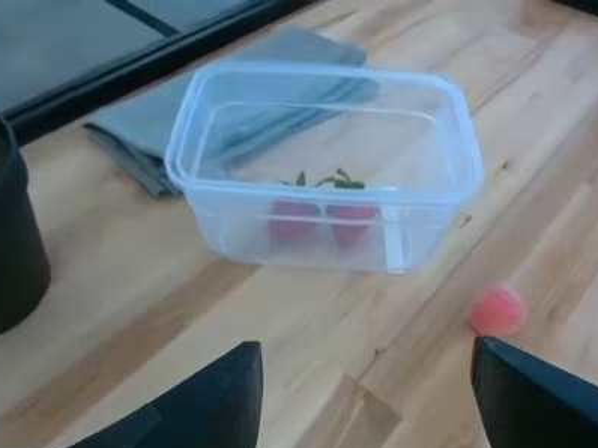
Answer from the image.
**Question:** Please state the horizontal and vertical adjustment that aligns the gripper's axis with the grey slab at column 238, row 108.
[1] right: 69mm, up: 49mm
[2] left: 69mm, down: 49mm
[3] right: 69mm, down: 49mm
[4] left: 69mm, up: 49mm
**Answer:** [4] left: 69mm, up: 49mm

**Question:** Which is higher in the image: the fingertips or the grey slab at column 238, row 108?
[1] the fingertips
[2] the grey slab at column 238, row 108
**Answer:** [2] the grey slab at column 238, row 108

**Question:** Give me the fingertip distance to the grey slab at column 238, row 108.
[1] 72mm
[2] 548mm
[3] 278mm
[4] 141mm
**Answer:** [3] 278mm

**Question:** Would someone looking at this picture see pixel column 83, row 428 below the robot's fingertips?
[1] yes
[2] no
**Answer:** [1] yes

